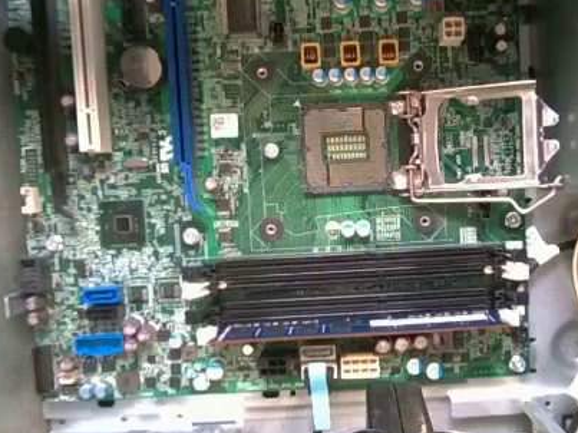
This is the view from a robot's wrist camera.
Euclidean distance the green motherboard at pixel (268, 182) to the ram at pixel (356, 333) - 83 millimeters.
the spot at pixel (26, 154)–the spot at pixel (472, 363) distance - 240 millimeters.
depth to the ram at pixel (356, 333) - 248 millimeters.
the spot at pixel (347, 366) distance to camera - 267 millimeters.
